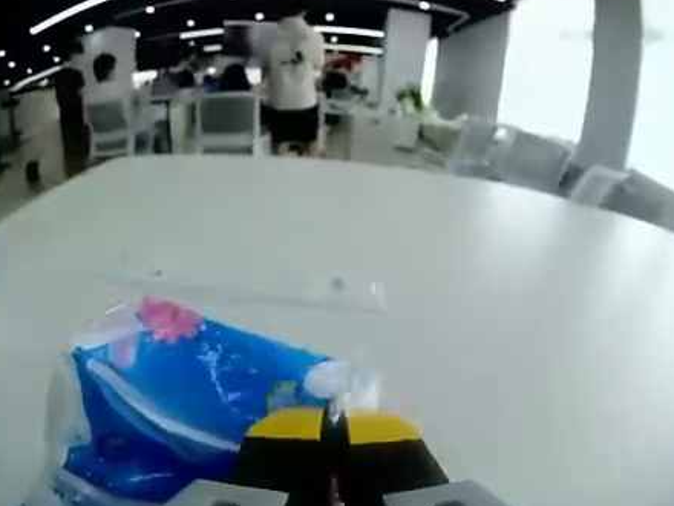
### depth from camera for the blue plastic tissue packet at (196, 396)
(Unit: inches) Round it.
4 inches

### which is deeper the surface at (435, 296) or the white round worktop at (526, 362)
the surface at (435, 296)

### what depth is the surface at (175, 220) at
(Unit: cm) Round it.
43 centimeters

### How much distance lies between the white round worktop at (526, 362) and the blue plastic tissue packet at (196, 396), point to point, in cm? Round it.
26 centimeters

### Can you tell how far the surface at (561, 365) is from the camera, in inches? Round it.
9 inches

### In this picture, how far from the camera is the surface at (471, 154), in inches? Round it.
84 inches

